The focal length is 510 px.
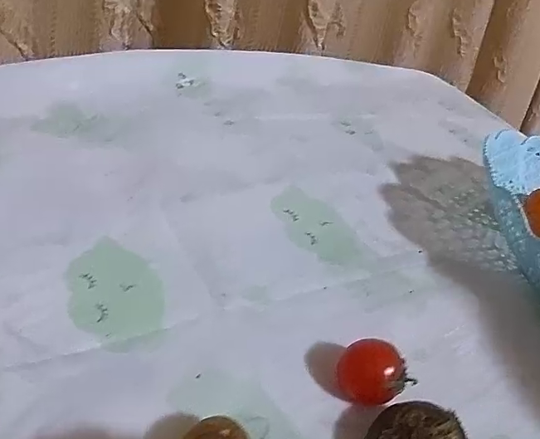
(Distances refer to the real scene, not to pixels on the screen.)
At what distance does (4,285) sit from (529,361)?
10.33 inches

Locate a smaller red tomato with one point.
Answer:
(368,370)

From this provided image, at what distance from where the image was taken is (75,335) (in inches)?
7.66

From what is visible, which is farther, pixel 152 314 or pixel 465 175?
pixel 465 175

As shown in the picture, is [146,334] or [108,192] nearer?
[146,334]

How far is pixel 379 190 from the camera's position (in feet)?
1.13

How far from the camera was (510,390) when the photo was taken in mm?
215

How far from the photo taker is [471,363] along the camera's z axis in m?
0.23

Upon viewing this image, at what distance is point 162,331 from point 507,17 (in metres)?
0.99

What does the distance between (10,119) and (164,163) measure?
0.13m

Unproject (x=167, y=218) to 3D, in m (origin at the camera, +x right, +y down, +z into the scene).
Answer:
(-0.055, -0.001, 0.271)

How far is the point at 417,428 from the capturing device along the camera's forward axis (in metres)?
0.16

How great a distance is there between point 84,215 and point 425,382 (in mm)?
191

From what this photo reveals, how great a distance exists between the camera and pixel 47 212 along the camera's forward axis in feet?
0.85

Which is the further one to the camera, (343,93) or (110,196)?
(343,93)

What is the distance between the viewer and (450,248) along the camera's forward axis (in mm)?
303

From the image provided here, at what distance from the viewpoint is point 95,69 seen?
0.40 metres

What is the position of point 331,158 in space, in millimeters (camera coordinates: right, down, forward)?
(44, -45, 367)

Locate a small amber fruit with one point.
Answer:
(215, 435)
